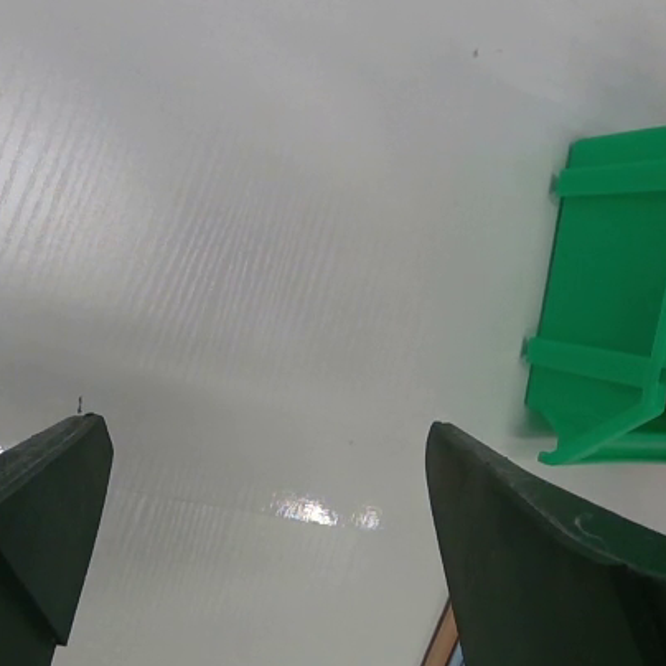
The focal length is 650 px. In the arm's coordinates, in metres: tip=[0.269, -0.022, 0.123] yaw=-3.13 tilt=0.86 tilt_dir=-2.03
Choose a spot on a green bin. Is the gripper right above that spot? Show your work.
Green bin: at (658, 200)
Spot straight below the gripper: (138, 360)
Gap right in the image: about 0.224 m
Gap up in the image: about 0.067 m
Image right, in the arm's axes = (cos(yaw), sin(yaw)) = (cos(-3.13), sin(-3.13)) = (-1.000, -0.012)
Image up, in the arm's axes = (-sin(yaw), cos(yaw)) = (0.012, -1.000)
Move = gap right * image right + gap up * image up = 0.224 * (-1.000, -0.012) + 0.067 * (0.012, -1.000) = (-0.223, -0.070) m
Goal = tip + move = (0.269, -0.022) + (-0.223, -0.070) = (0.046, -0.092) m
Distance to move = sqrt((-0.223)^2 + (-0.070)^2) = 0.234 m
Lined up (within 0.02 m)? 0.234 >= 0.02, so no
